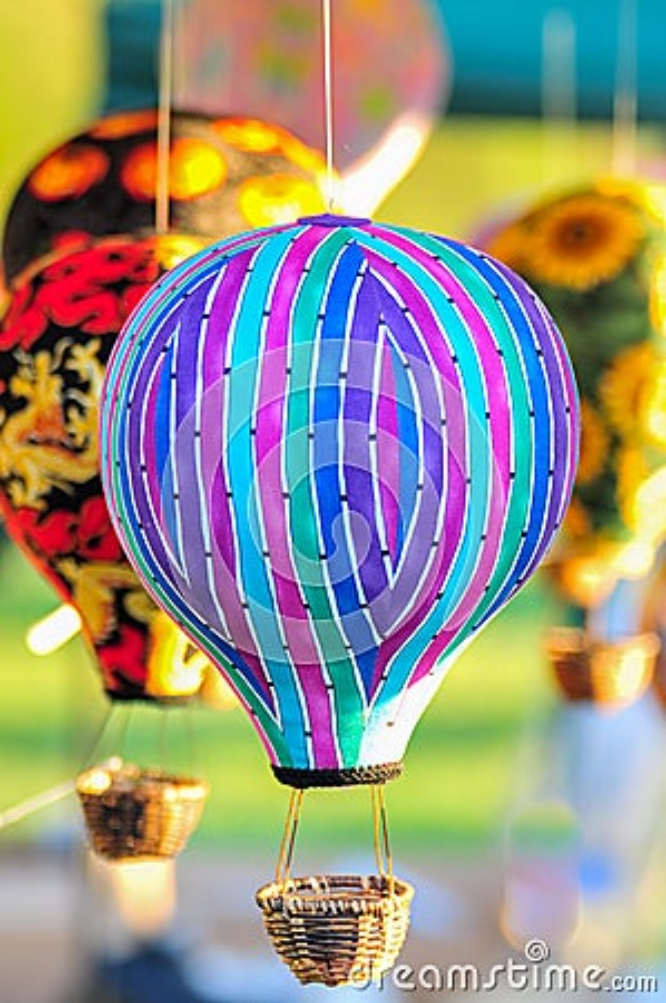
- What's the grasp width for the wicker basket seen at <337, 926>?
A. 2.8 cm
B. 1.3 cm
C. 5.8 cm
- C
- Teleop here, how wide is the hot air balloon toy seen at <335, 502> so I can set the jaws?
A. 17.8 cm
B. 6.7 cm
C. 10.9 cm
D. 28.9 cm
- A
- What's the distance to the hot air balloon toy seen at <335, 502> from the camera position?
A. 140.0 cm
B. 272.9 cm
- A
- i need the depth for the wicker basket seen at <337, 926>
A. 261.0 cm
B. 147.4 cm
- B
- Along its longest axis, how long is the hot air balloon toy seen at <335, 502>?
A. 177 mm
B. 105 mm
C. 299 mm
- C
